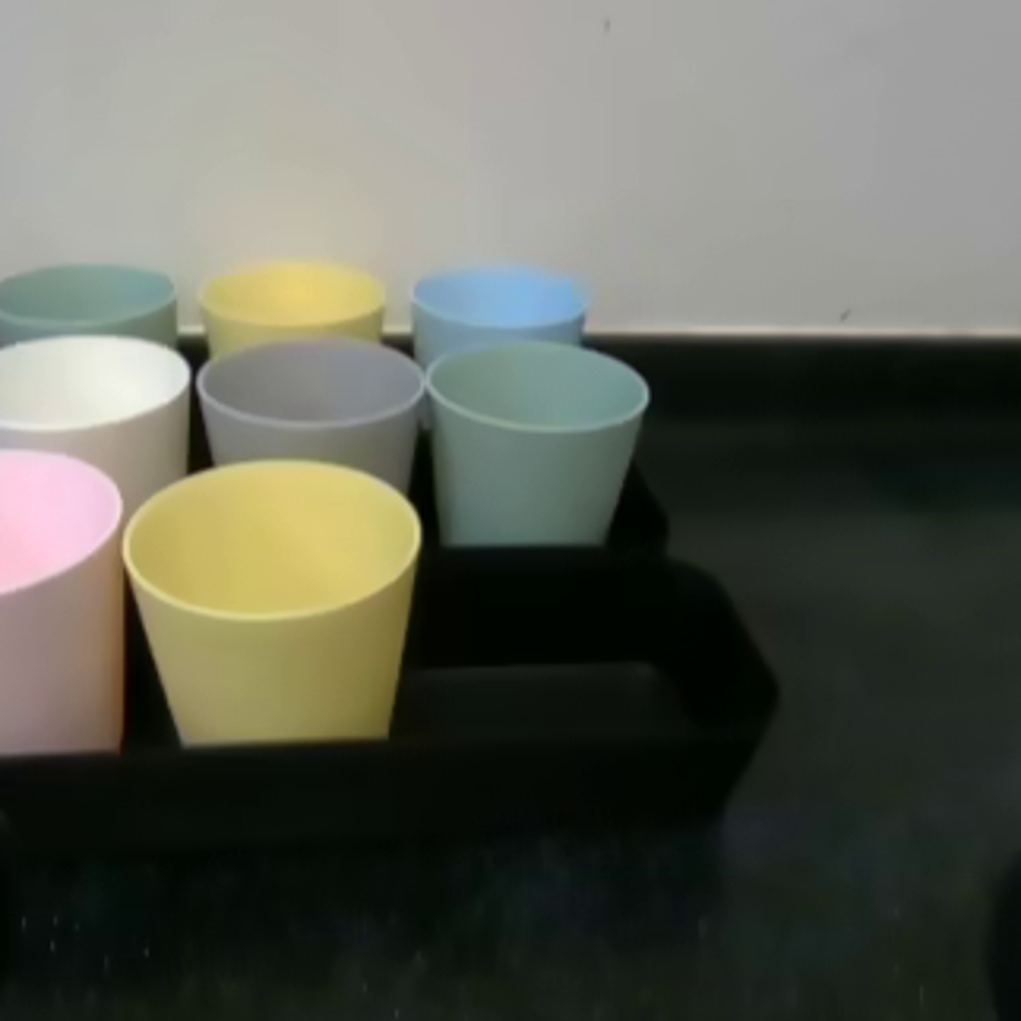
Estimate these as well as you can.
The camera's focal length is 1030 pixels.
If arms enter from the left and right edges of the photo and the nearer arm always does the grasp, should the left arm take the pale yellow cup at 270,548?
Options: yes | no
yes
Is a leftward move in the image the correct choice for getting from the pale yellow cup at 270,548 to the green cup at 529,444?
Options: yes | no
no
